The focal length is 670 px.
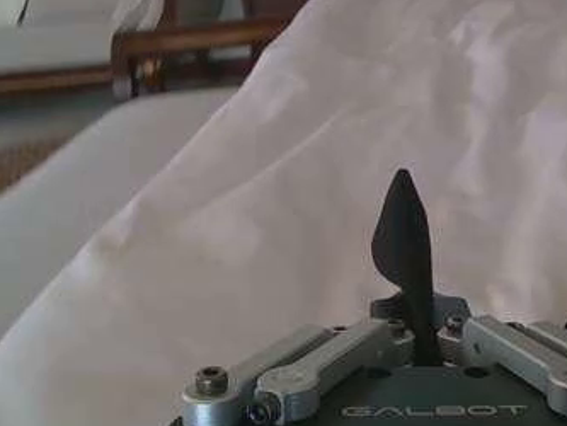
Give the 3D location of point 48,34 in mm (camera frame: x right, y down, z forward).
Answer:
(-1054, -809, 3144)

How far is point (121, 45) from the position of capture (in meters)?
1.610

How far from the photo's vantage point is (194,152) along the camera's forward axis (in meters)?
0.578

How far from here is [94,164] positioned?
120.6 centimetres

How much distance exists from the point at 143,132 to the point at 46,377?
1.082 metres

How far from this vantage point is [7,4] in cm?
368.2

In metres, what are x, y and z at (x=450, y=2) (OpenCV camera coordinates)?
(0.297, -0.375, 1.148)

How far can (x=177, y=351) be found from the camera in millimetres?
317

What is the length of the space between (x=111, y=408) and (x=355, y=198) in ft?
0.826

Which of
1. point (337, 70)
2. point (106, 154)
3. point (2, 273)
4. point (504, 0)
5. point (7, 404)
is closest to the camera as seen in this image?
point (7, 404)

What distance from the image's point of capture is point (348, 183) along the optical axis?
1.660 ft

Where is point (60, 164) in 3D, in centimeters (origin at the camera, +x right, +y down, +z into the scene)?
(-38.4, -8.7, 123.0)

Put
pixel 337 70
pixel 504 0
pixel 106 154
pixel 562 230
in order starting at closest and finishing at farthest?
pixel 562 230
pixel 337 70
pixel 504 0
pixel 106 154

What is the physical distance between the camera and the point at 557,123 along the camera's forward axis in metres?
0.542

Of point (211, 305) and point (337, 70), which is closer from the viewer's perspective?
point (211, 305)

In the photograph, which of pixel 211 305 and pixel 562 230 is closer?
pixel 211 305

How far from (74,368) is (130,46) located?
1.407m

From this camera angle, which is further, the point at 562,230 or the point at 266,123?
the point at 266,123

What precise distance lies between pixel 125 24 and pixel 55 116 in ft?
2.089

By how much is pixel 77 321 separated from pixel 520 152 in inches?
13.64

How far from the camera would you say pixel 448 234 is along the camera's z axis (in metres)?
0.433

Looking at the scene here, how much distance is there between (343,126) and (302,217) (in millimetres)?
171

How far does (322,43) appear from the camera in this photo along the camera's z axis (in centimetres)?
98.3
